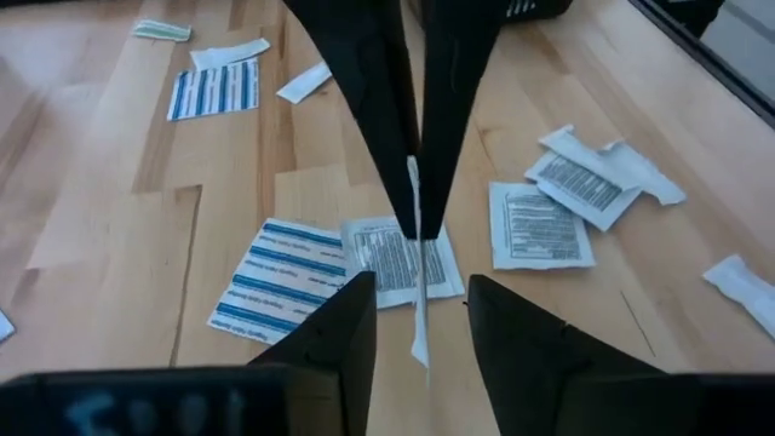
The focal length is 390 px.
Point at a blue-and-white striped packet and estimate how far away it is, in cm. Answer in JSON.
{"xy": [213, 91], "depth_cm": 28.7}
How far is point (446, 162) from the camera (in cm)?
9.6
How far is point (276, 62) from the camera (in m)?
0.306
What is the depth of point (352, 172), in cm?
23.6
